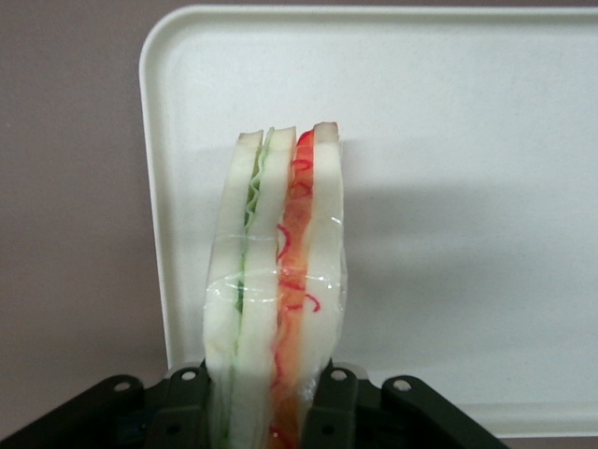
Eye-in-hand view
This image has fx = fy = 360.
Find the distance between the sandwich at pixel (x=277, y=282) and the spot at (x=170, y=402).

5.2 centimeters

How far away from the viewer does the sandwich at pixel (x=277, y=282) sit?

13.5 centimeters

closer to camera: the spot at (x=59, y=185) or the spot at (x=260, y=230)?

the spot at (x=260, y=230)

